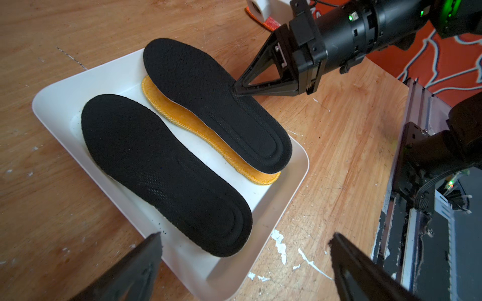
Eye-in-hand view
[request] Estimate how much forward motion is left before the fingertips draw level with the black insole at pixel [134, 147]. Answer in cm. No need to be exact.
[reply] 11 cm
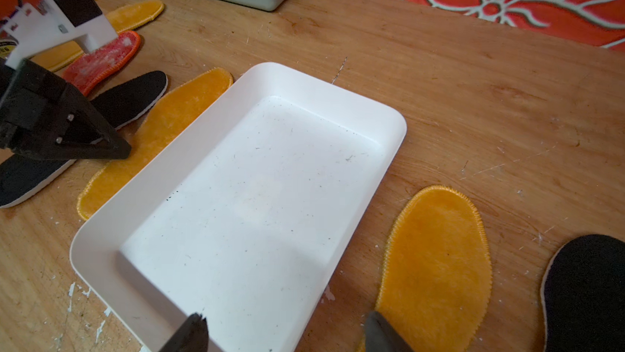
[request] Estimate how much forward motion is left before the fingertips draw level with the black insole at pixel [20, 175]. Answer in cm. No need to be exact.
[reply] 19 cm
